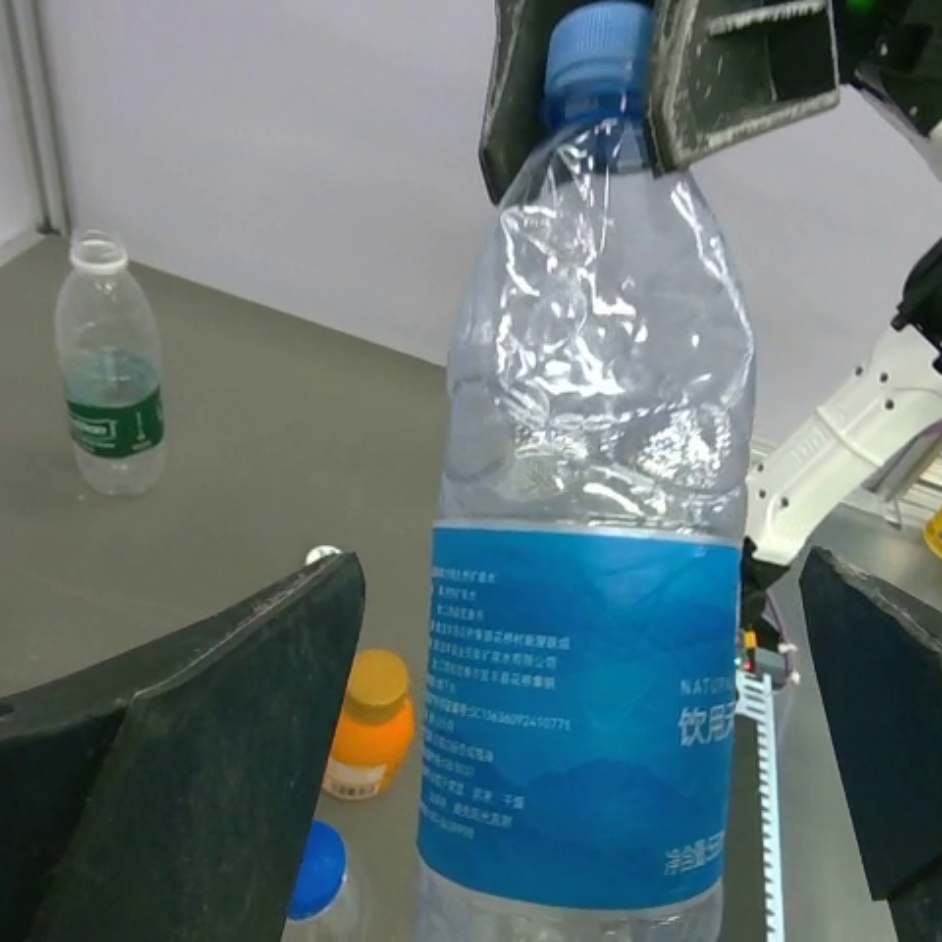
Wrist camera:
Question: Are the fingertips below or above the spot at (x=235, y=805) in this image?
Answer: above

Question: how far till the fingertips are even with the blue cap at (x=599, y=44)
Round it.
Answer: 9 cm

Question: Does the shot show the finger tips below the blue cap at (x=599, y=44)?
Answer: yes

